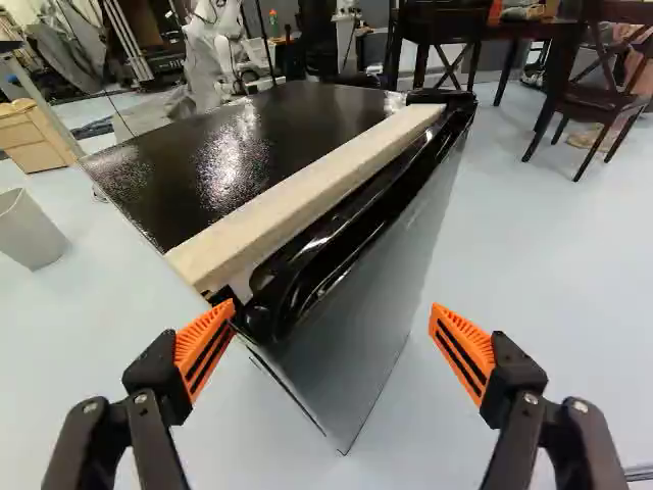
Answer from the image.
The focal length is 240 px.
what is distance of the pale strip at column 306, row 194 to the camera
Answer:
23.4 cm.
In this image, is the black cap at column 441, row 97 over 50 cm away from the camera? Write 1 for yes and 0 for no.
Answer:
0
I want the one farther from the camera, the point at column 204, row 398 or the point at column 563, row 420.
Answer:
The point at column 204, row 398.
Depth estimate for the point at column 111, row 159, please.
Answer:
33.5 cm.
